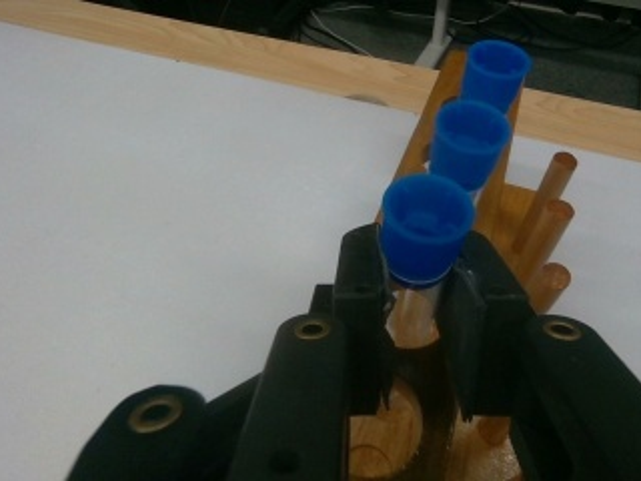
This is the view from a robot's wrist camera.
| breadth of the blue cap at column 429, row 211 (mm) | 14 |
| the blue cap at column 429, row 211 measured length (mm) | 19 |
| the blue cap at column 429, row 211 distance from lens (mm) | 69 |
